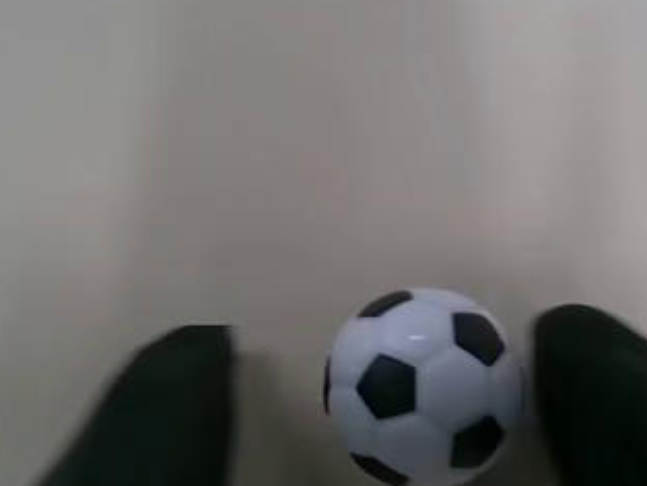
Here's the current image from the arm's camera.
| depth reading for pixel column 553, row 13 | 5 inches |
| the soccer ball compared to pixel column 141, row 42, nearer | the soccer ball |
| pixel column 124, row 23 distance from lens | 5 inches |
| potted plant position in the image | not visible |
